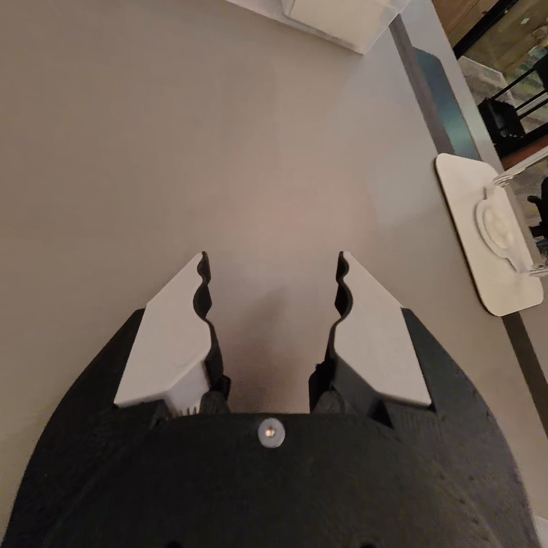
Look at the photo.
**Range to pixel (328, 89) (mm)?**
262

**Range to pixel (352, 59) (mm)?**
294

**Range to pixel (195, 158) (mm)?**
177

**Range to pixel (305, 439) (mm)?**
48

**Range to pixel (392, 231) (mm)?**
246

**Range to pixel (223, 314) (mm)?**
157

**For this image, determine the depth of pixel (82, 235). Measure in mm.**
136

